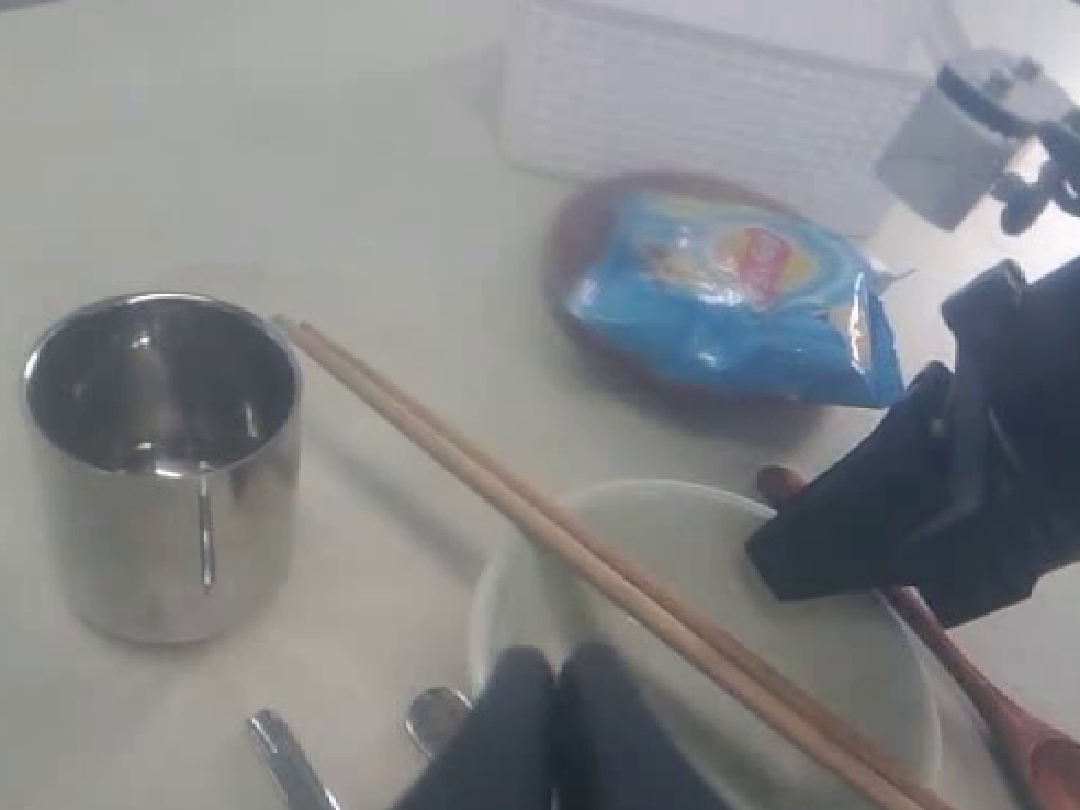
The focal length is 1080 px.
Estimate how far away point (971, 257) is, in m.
0.600
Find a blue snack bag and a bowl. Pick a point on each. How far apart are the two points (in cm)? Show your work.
Blue snack bag: pixel (727, 297), depth ≈ 42.5 cm
Bowl: pixel (839, 648), depth ≈ 34.9 cm
Offset in the image plane ≈ 12.7 cm
Depth offset = 42.5 - 34.9 = 7.6 cm
Total distance = √(offset in the image plane² + depth offset²) = √(12.7² + 7.6²) = 14.8 cm
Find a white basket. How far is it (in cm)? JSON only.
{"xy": [775, 88], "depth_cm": 50.5}
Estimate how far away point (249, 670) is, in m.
0.340
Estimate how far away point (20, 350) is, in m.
0.412
